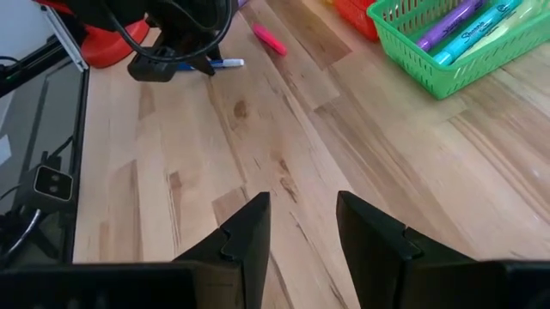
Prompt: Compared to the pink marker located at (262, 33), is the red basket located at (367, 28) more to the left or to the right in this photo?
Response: Right.

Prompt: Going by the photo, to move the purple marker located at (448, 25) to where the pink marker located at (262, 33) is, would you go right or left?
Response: Left.

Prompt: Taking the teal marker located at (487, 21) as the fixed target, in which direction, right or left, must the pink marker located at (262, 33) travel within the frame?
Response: Right.

